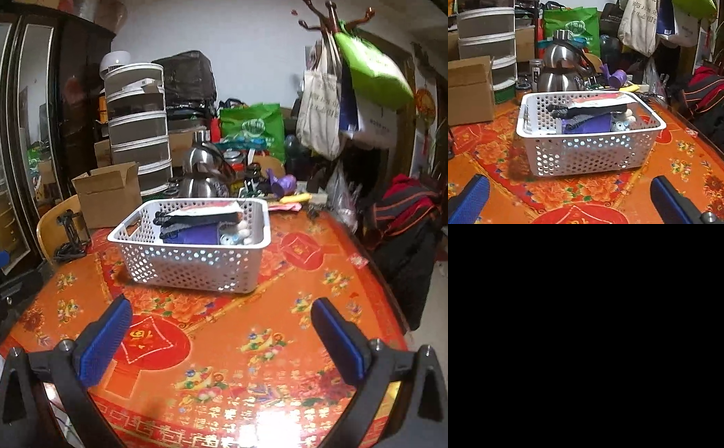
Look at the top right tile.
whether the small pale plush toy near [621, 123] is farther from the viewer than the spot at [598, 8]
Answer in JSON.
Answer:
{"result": false}
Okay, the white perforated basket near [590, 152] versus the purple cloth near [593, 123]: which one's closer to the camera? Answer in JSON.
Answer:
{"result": "white perforated basket"}
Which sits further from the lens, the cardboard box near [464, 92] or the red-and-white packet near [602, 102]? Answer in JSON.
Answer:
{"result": "cardboard box"}
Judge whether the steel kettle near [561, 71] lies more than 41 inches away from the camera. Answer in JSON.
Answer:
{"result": false}
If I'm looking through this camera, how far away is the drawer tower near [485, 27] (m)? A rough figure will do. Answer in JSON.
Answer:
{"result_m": 0.55}
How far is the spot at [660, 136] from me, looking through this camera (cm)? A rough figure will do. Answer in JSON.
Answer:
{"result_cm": 57}
